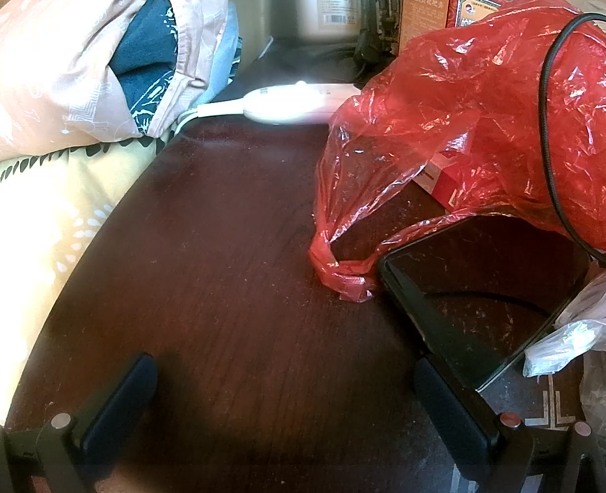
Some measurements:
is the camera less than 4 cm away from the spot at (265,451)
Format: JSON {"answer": false}
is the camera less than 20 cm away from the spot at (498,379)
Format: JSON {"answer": true}
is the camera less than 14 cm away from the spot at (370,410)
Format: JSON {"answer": true}
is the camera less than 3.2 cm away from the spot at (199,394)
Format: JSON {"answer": false}
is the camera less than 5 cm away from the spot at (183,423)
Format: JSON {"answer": false}
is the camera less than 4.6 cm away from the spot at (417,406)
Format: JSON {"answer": false}
